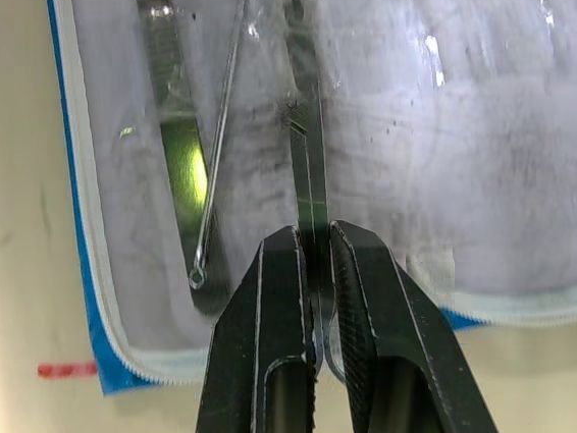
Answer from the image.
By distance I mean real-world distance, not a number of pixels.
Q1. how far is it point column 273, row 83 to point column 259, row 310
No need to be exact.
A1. Around 3 inches.

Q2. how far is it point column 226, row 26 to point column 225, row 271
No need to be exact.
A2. Around 3 inches.

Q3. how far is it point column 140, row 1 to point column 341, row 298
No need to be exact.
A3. Around 4 inches.

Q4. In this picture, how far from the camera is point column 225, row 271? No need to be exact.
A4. It's roughly 4 inches from the lens.

